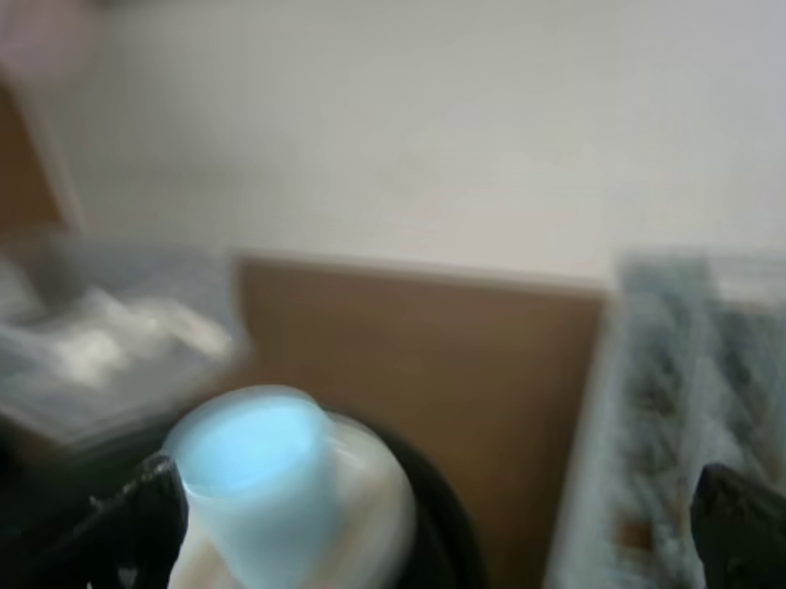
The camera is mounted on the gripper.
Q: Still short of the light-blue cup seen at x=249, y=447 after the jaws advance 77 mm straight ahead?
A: Yes.
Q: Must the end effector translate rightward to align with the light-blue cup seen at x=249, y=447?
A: No.
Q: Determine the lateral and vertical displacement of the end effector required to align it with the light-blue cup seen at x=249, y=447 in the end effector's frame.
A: Left by 109 mm, then down by 138 mm.
